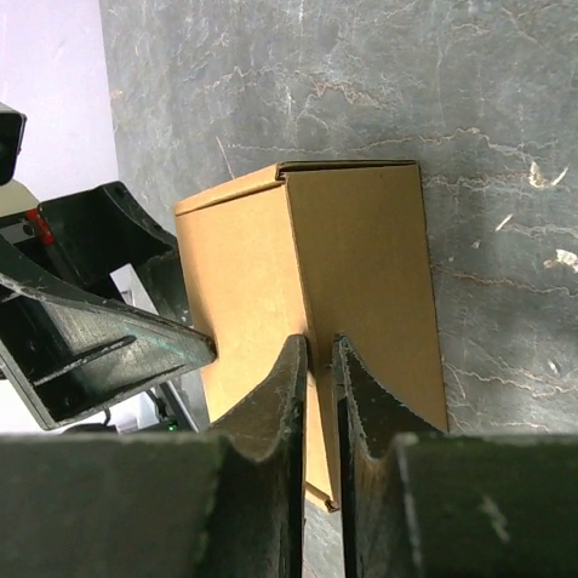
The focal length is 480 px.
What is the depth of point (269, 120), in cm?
25.8
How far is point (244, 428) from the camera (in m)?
0.079
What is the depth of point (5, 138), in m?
0.243
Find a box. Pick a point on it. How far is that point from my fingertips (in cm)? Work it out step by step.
Where the fingertips would meet: pixel (321, 346), depth ≈ 14.9 cm
Box: pixel (310, 250), depth ≈ 14.3 cm
Ahead = object depth - fingertip depth = 14.3 - 14.9 = -0.6 cm
Right of the fingertips ≈ -0.3 cm
Down from the fingertips ≈ -3.0 cm
Straight-line distance = √(ahead² + right² + down²) = √((-0.6)² + (-0.3)² + (-3.0)²) = 3.1 cm
